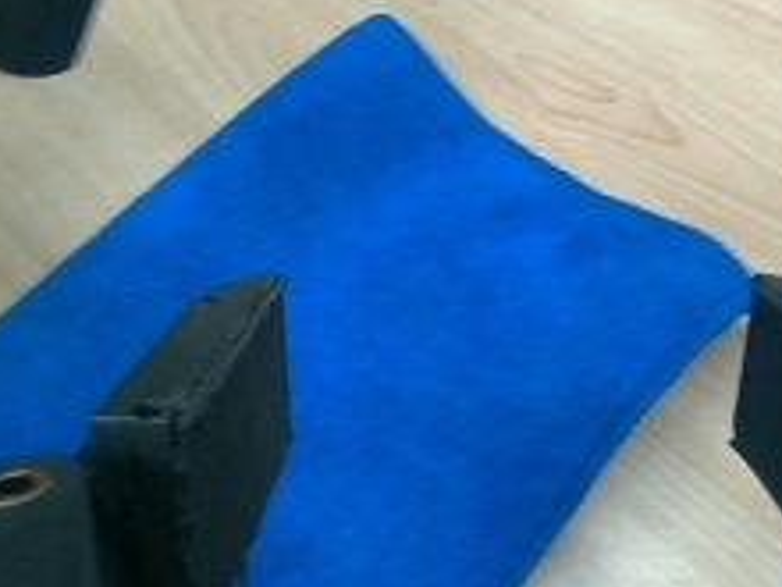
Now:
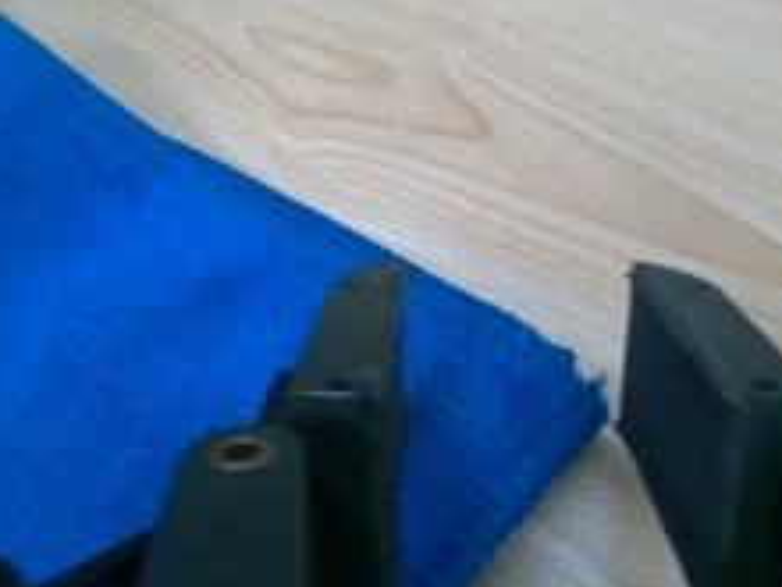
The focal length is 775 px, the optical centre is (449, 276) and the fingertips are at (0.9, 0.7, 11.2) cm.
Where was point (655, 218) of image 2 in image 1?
out of view
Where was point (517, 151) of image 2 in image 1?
[698, 156]
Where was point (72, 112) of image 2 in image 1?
[428, 83]
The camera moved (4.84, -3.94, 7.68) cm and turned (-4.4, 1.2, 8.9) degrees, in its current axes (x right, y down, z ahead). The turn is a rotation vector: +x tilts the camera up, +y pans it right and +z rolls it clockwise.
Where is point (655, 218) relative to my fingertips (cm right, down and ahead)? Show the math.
Same point in image 1: out of view, so can't triangulate
Depth by eye ≈ 14.1 cm
Right of the camera = (x − centre x) × depth / focal length = (655 − 449) × 14.1 / 775 = 3.7 cm
Down from the camera = (y − centre y) × depth / focal length = (218 − 276) × 14.1 / 775 = -1.1 cm
Offset = (right, down, depth) − fingertips = (3.7, -1.1, 14.1) − (0.9, 0.7, 11.2) = (2.8, -1.8, 2.9) cm
Is that point where the fingertips would close? no
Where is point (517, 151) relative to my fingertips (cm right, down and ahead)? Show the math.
Same point in image 1: (698, 156)
Lens distortion: small
Without the rotation = (698, 156) rotated by (4.4, -1.2, -8.9) degrees = (658, 59)
Parallax in x = 658 − 517 = 141 px
Pixels from centre = 658 − 449 = 209 px
Depth = (focal length × move right − pixels from centre × move ahead) / parallax = (775 × 4.84 − 209 × 7.68) / 141 = (3751 − 1605.12) / 141 = 2145.88 / 141 = 15.2 cm
Right of the camera = (x − centre x) × depth / focal length = (517 − 449) × 15.2 / 775 = 1.3 cm
Down from the camera = (y − centre y) × depth / focal length = (151 − 276) × 15.2 / 775 = -2.5 cm
Offset = (right, down, depth) − fingertips = (1.3, -2.5, 15.2) − (0.9, 0.7, 11.2) = (0.4, -3.2, 4.0) cm
Is that point where the fingertips would close? no
